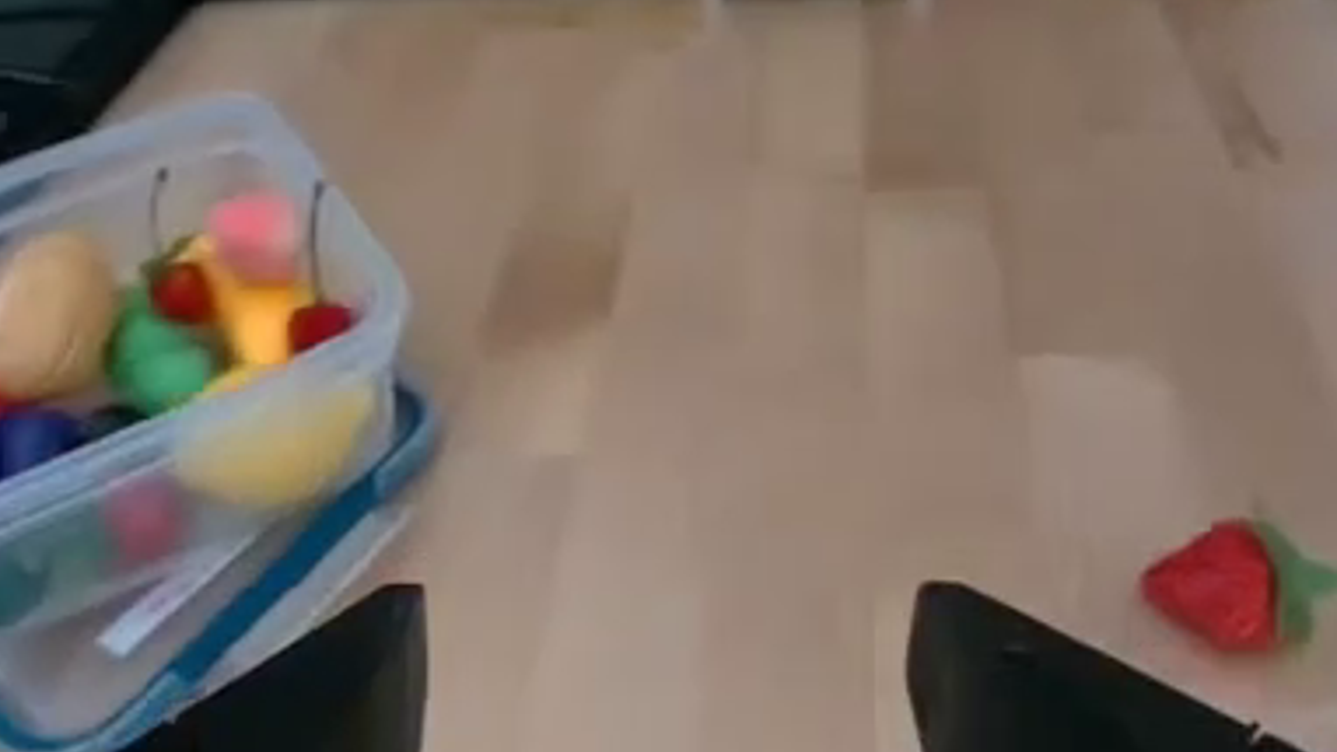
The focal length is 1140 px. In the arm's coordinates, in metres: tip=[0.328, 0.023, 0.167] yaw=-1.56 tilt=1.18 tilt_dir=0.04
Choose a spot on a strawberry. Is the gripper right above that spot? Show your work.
Strawberry: pixel (1233, 585)
Going straight down, the gripper lands: below the picture
Gap right in the picture ≈ 0.148 m
Gap up in the picture ≈ 0.116 m
Picture right, in the arm's axes = (cos(yaw), sin(yaw)) = (cos(-1.56), sin(-1.56)) = (0.011, -1.000)
Picture up, in the arm's axes = (-sin(yaw), cos(yaw)) = (1.000, 0.011)
Move = gap right × picture right + gap up × picture up = 0.148 × (0.011, -1.000) + 0.116 × (1.000, 0.011) = (0.118, -0.147) m
New position = tip + move = (0.328, 0.023) + (0.118, -0.147) = (0.446, -0.124) m
Distance to move = √(0.118² + (-0.147)²) = 0.189 m
Lined up (within 0.02 m)? 0.189 ≥ 0.02, so no
